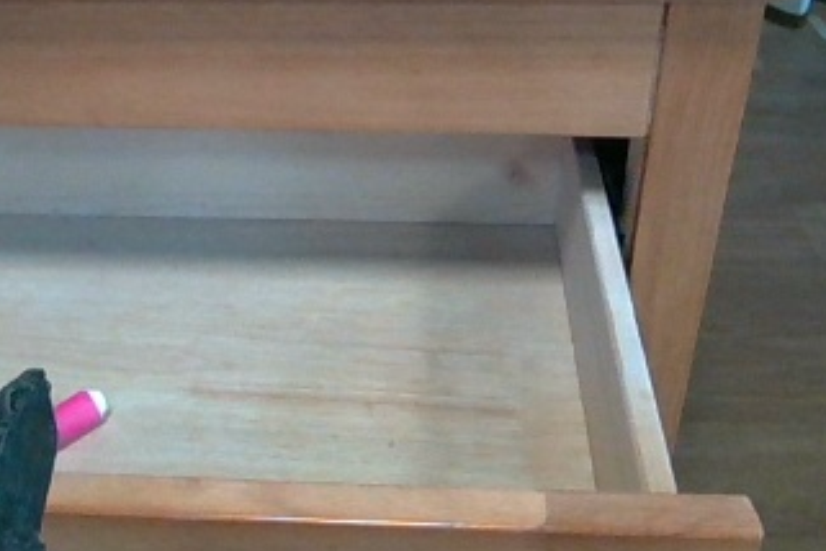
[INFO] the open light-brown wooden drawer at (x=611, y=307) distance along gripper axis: 9.0 inches
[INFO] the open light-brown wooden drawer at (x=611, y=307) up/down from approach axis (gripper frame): down: 6.6 inches
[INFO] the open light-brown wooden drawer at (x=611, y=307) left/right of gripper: right
